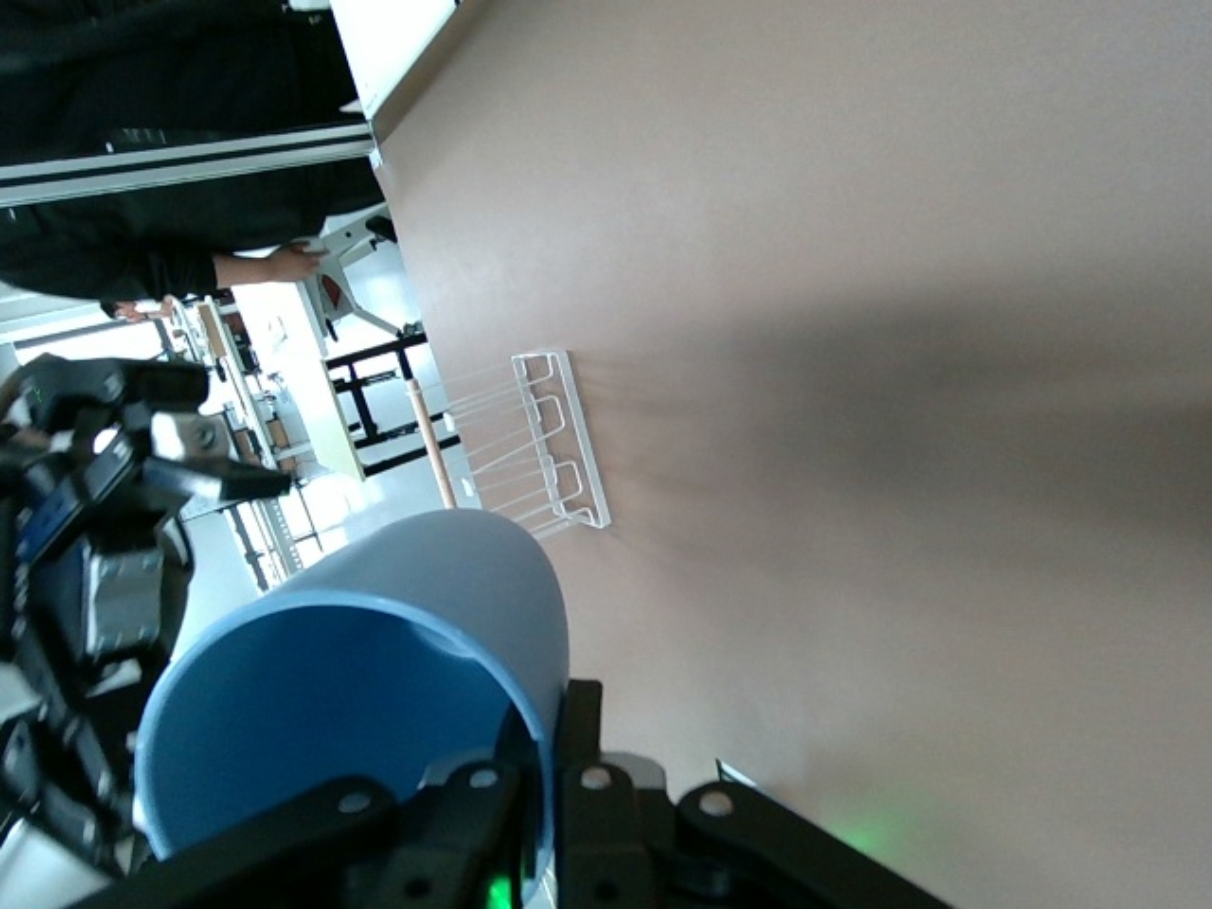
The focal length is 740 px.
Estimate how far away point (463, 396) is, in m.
1.245
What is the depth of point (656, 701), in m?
1.007
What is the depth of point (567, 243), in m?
0.796
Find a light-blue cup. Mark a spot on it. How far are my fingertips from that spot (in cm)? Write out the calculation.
Where the fingertips would meet: pixel (562, 724), depth: about 16.4 cm
Light-blue cup: pixel (381, 667), depth: about 20.3 cm
Forward = object depth - fingertip depth = 20.3 - 16.4 = 3.9 cm
Right of the fingertips: about -5.3 cm
Down from the fingertips: about -0.1 cm
Straight-line distance = sqrt(forward^2 + right^2 + down^2) = sqrt(3.9^2 + (-5.3)^2 + (-0.1)^2) = 6.6 cm
